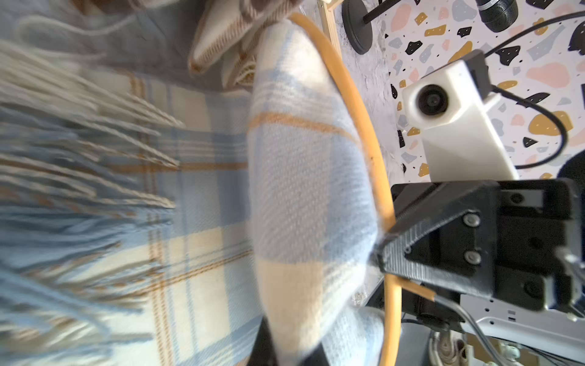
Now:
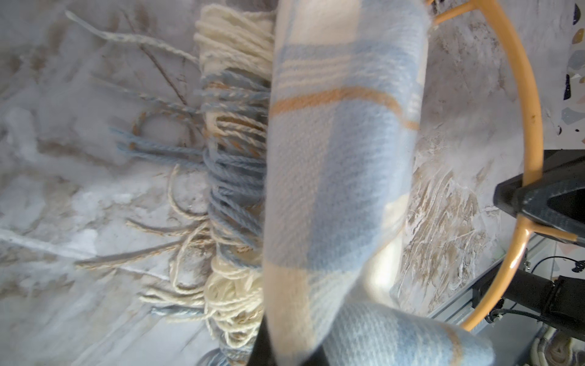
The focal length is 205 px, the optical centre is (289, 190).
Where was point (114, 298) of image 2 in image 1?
out of view
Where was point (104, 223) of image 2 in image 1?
out of view
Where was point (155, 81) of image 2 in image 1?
out of view
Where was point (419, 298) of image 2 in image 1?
hidden
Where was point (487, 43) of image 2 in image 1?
hidden
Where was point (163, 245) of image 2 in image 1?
out of view
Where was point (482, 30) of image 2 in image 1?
hidden
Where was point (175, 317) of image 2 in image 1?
out of view
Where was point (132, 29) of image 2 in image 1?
out of view
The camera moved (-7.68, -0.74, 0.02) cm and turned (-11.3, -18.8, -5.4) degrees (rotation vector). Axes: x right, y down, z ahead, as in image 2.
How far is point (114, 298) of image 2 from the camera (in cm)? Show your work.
Match in image 1: out of view, so can't triangulate
Depth by eye ≈ 15.5 cm
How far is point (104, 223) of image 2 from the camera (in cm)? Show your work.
Match in image 1: out of view, so can't triangulate
Depth by eye ≈ 14.5 cm
